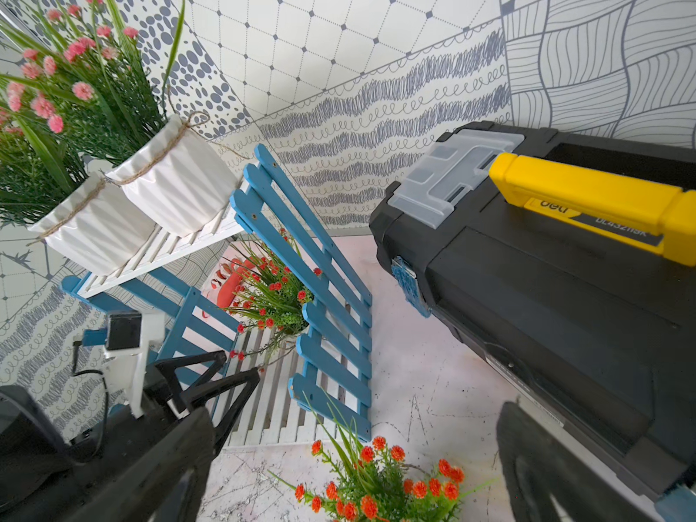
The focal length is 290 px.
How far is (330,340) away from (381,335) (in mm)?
130

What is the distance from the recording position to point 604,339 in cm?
16.7

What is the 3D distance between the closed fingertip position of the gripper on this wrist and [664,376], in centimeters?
16.6

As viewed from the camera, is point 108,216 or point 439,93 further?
point 439,93

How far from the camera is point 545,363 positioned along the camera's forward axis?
209 millimetres

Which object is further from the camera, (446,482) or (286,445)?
(286,445)

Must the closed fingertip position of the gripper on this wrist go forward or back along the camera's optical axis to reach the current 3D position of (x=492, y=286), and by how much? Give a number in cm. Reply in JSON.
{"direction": "forward", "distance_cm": 12.8}

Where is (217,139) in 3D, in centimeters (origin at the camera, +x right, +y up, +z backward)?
(-27.5, 23.9, -61.5)

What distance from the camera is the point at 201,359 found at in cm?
37.5

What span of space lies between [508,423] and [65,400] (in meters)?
0.889

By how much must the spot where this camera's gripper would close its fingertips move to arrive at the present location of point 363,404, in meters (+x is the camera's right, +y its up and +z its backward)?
(0.019, -0.128, -0.293)

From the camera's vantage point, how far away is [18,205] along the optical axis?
0.289 m

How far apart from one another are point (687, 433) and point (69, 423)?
3.112ft

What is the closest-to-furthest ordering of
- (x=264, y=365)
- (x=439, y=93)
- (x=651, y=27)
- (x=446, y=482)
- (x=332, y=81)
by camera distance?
(x=446, y=482), (x=651, y=27), (x=439, y=93), (x=332, y=81), (x=264, y=365)

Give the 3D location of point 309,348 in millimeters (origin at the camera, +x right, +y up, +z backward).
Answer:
(-40, -84, -306)

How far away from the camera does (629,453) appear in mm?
175

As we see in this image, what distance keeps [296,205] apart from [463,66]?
0.253 metres

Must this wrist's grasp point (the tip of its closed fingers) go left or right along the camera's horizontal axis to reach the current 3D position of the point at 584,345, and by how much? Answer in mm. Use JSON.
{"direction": "right", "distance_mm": 140}

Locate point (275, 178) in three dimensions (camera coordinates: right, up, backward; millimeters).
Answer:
(-81, 86, -325)

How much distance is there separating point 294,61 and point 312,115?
76 mm

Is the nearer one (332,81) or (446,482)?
(446,482)

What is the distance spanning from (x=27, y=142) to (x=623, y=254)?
1.609 ft

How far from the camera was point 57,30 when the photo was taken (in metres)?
0.206

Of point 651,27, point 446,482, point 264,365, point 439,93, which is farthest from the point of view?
point 264,365

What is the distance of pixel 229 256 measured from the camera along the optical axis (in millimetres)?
849

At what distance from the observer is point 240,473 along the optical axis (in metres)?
0.436

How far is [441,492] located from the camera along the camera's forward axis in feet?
0.622
